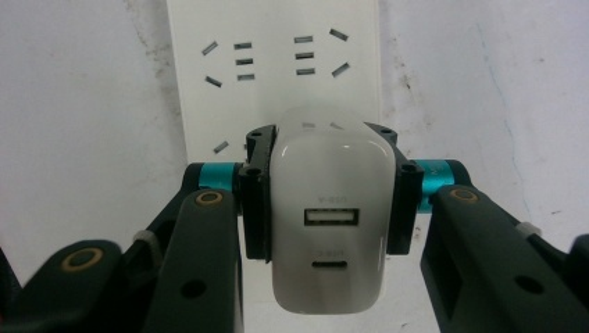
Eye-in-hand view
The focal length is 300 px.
Query: Please compute the straight-line distance between the white plastic USB charger block located at [327, 214] and the spot at [442, 318]. [mm]
Result: The actual distance between the white plastic USB charger block located at [327, 214] and the spot at [442, 318] is close to 37 mm.
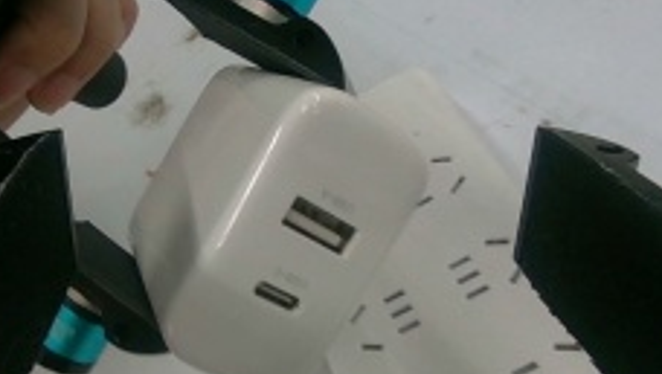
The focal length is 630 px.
Query: Please compute the straight-line distance between the spot at [405, 181] and the white charger located at [280, 239]. [mm]
Result: The actual distance between the spot at [405, 181] and the white charger located at [280, 239] is close to 21 mm.
